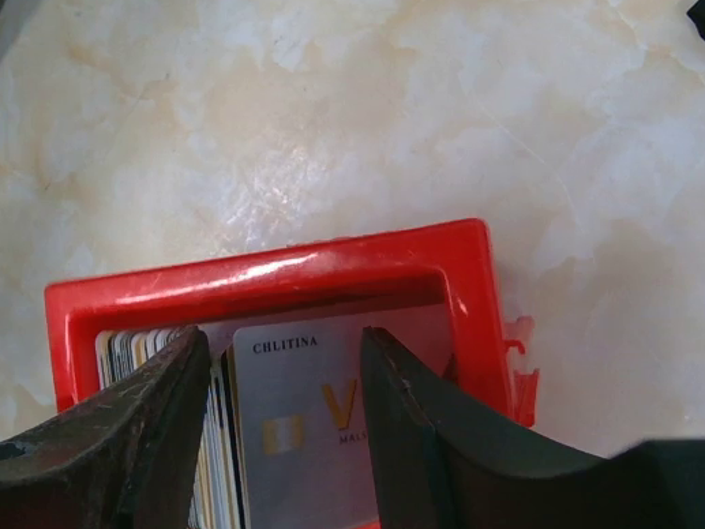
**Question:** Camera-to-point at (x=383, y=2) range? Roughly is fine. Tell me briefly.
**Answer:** 8 inches, roughly.

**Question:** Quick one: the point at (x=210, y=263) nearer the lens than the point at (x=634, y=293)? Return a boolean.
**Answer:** True

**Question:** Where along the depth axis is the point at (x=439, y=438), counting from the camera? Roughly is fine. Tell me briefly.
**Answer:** The point at (x=439, y=438) sits about 3 inches away.

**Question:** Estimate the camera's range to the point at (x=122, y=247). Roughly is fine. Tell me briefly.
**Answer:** The depth is 10 inches.

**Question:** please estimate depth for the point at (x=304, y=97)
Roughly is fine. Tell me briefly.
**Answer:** It's about 8 inches away.

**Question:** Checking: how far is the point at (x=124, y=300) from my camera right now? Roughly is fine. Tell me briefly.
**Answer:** 6 inches or so.

